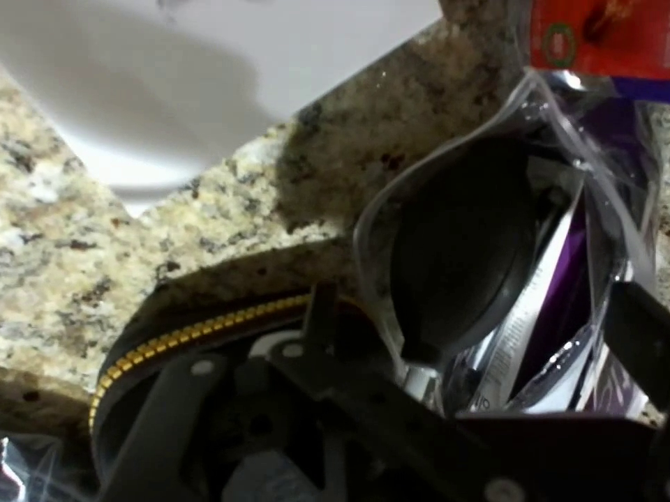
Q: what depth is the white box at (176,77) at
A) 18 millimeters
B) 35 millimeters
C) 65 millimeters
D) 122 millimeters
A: D) 122 millimeters
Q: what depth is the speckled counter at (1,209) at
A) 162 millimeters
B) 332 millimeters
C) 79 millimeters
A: A) 162 millimeters
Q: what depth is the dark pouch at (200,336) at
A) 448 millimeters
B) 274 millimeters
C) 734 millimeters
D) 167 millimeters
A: D) 167 millimeters
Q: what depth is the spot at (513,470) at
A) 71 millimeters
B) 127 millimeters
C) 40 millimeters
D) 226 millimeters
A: A) 71 millimeters
